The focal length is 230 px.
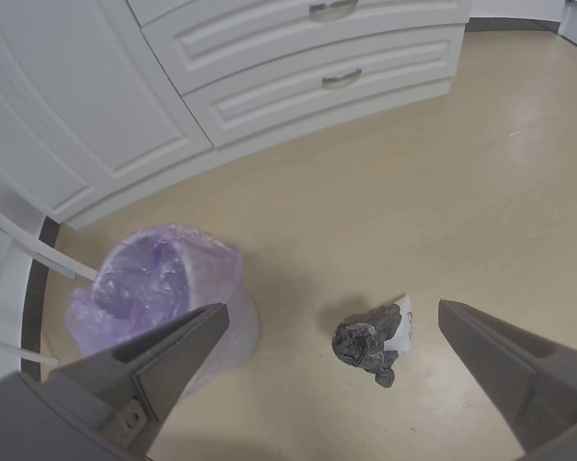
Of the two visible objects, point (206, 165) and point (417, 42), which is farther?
point (206, 165)

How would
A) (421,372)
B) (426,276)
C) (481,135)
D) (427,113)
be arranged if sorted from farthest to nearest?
(427,113) → (481,135) → (426,276) → (421,372)

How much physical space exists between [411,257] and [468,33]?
1385mm

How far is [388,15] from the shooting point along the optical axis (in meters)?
0.348

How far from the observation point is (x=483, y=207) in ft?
1.349

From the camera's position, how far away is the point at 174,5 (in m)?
0.297

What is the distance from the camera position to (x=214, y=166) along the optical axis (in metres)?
0.714

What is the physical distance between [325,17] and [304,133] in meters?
0.341

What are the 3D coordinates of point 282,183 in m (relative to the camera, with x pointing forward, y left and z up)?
(0.612, 0.016, 0.126)

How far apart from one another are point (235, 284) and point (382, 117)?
62.9 centimetres

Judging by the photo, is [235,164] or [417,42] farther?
[235,164]

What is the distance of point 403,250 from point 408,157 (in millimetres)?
262

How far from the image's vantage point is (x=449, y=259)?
40.0 centimetres

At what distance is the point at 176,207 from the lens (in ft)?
2.285

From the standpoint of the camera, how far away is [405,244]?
0.445m

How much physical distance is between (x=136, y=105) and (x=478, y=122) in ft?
3.194

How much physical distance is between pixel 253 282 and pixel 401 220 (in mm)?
358

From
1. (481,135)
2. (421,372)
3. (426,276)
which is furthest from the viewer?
(481,135)

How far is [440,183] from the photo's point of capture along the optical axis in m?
0.472

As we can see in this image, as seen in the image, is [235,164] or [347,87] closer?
[347,87]

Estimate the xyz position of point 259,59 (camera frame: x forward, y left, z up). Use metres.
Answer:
(0.432, 0.080, 0.378)

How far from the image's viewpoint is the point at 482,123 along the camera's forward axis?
0.496 m

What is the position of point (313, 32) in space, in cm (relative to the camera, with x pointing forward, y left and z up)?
(38.5, -4.0, 42.8)
